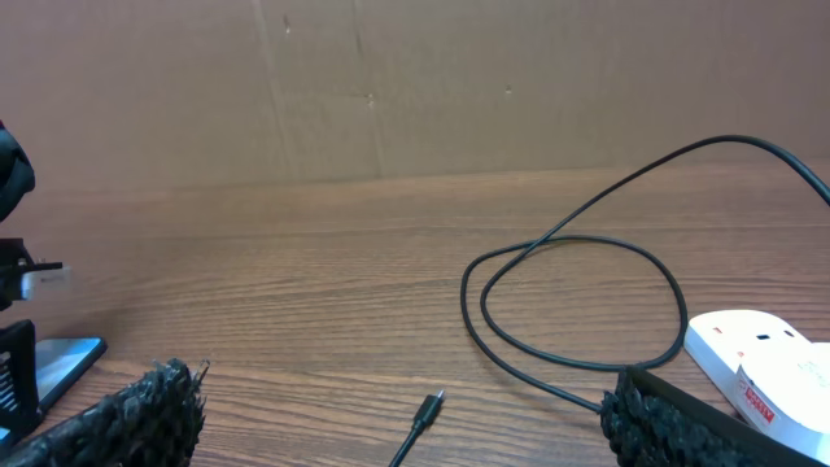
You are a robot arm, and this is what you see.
range to the white adapter at x=765, y=365 from gripper tips: 257 mm
